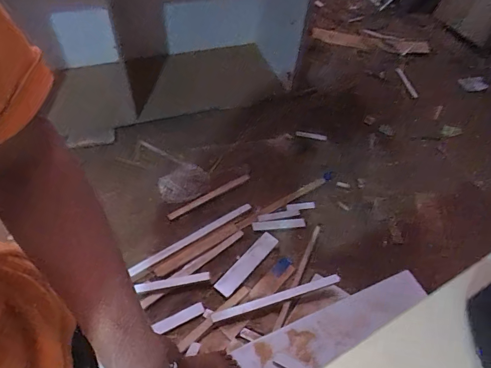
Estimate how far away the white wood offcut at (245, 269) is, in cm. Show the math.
Endpoints: (273, 236), (219, 293)
Actual size ≈ 32.3 cm
Size in pixels = √((273 - 219)² + (293 - 236)²) = 79 px
Focal length ≈ 350 px
Distance from the camera = focal length × actual size / size in pixels = 350 × 32.3 / 79 = 143.1 cm
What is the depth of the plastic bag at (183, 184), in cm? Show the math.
Endpoints: (157, 184), (209, 184)
Actual size ≈ 25.3 cm
Size in pixels = 209 - 157 = 52 px
Distance from the camera = focal length × actual size / size in pixels = 350 × 25.3 / 52 = 170.3 cm
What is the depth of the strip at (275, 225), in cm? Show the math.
Endpoints: (252, 227), (305, 222)
Actual size ≈ 23.9 cm
Size in pixels = √((305 - 252)² + (227 - 222)²) = 53 px
Distance from the camera = focal length × actual size / size in pixels = 350 × 23.9 / 53 = 157.8 cm
